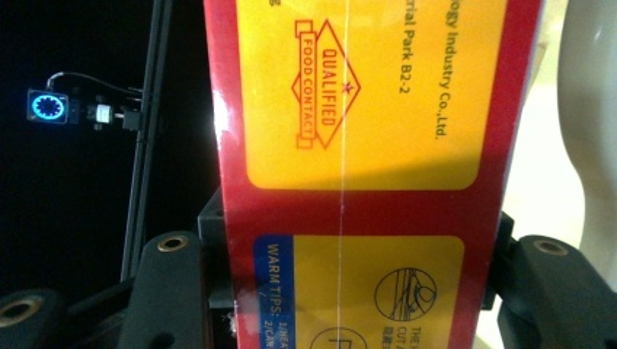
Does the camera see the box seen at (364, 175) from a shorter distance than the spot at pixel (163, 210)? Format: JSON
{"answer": true}

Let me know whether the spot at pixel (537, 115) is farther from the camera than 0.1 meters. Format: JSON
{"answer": true}

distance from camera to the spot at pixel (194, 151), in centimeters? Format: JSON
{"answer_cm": 84.6}

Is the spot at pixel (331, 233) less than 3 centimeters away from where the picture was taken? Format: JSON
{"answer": false}

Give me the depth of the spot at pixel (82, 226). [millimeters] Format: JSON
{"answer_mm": 800}

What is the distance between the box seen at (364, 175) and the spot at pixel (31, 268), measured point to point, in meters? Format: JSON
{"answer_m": 1.016}

